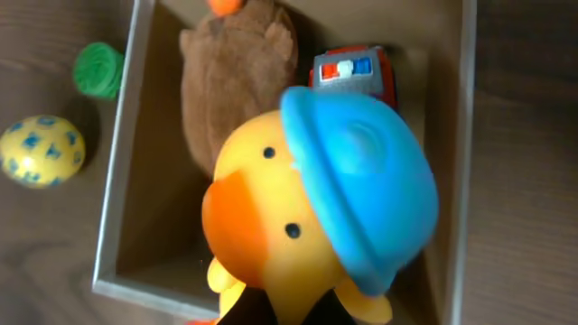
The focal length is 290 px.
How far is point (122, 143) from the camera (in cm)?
17.1
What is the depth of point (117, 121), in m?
0.171
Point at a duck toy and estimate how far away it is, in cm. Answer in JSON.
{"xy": [320, 201], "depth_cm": 7.5}
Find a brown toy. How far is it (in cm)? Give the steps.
Pixel: (239, 48)
Opposite edges: (181, 88), (289, 85)
Size in pixels = √((289 - 181)² + (88 - 85)²) = 108 px
Actual size ≈ 6.3 cm
Distance = focal length × actual size / size in pixels = 290 × 6.3 / 108 = 16.9 cm
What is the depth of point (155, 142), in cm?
19.4
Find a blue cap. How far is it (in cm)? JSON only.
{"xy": [362, 165], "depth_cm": 7.7}
